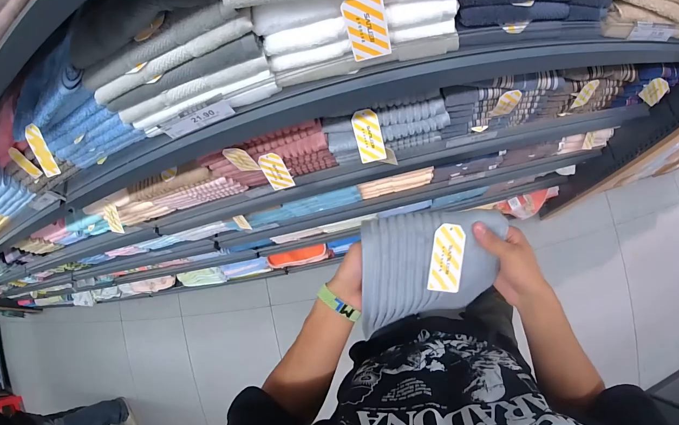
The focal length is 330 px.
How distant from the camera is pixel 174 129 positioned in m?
0.374

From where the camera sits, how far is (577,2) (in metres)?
0.246

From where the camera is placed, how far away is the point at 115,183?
1.458 feet

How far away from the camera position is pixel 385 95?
0.455 meters

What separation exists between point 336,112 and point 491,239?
279mm

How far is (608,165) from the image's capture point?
0.744 m

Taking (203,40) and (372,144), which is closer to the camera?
(203,40)

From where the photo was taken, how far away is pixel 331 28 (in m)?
0.289

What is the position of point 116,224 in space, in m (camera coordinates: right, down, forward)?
(-0.477, 0.028, 0.590)

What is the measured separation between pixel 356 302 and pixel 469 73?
0.342 m

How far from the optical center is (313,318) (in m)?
0.423

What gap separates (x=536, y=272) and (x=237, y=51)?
16.84 inches

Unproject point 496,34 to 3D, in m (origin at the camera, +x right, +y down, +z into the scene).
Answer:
(0.170, -0.203, 0.306)

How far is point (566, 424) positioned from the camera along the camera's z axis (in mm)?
193

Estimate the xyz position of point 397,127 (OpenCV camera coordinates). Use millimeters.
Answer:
(85, -128, 484)

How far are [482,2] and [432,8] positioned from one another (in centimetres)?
5.7

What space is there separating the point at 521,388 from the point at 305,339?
10.71 inches

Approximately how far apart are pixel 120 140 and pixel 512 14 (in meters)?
0.524

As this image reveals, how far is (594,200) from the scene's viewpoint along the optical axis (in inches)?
48.13
